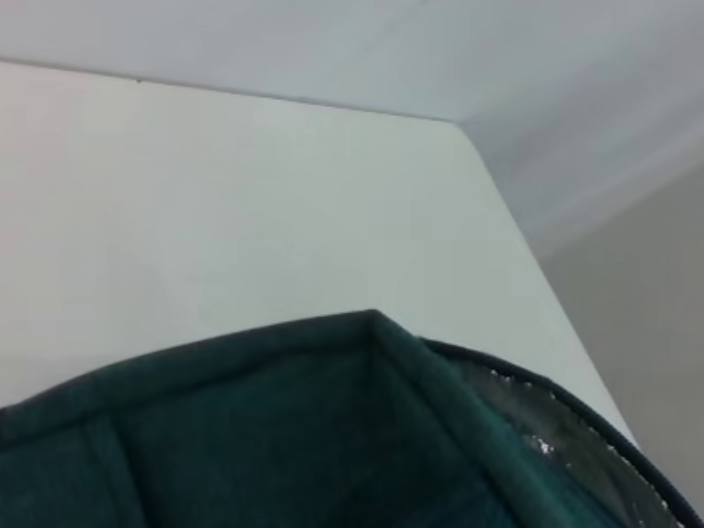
Query: Looking at this photo, is pixel (340, 86) or pixel (61, 120) farther from where the picture was taken?
Result: pixel (340, 86)
Query: Pixel (585, 180) or pixel (63, 38): which one is farther away from the camera?
Result: pixel (585, 180)
Query: Can you tell me whether pixel (616, 360) or pixel (335, 144) is closer to the camera?
Result: pixel (335, 144)
